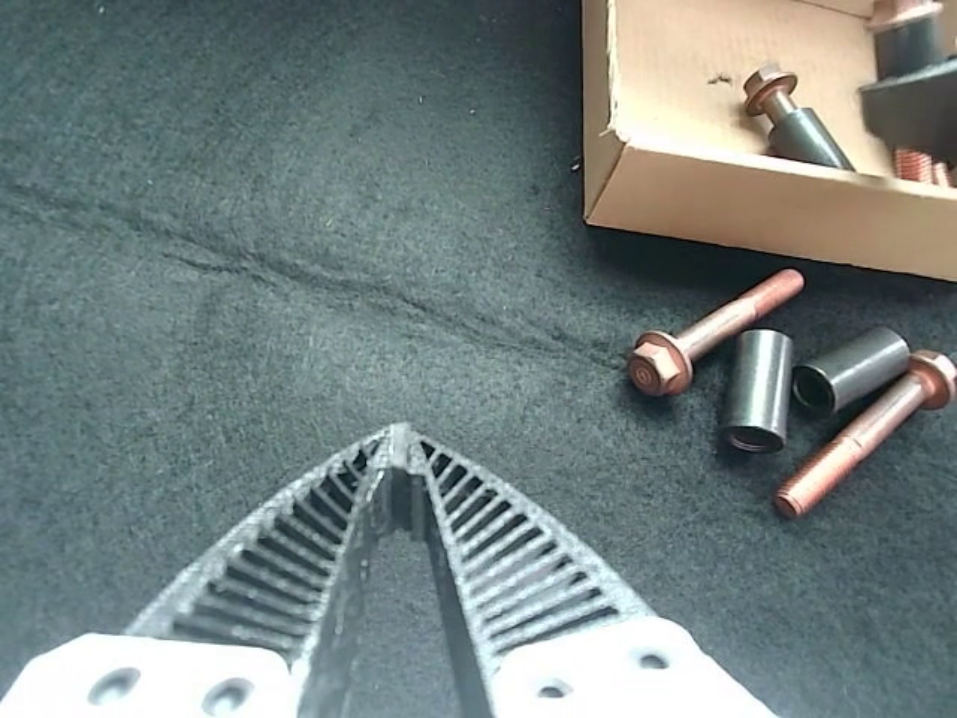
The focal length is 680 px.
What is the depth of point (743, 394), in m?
0.209
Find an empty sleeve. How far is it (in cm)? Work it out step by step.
Location: (754, 389)
Edges: (751, 452), (763, 329)
Apparent span = √((763 - 751)² + (452 - 329)²) = 124 px
Real span ≈ 4.0 cm
Distance from the camera = focal length × real span / apparent span = 680 × 4.0 / 124 = 21.9 cm
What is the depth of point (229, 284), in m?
0.207
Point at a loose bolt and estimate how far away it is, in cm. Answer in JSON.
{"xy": [719, 328], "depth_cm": 21.9}
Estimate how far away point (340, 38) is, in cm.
26.4
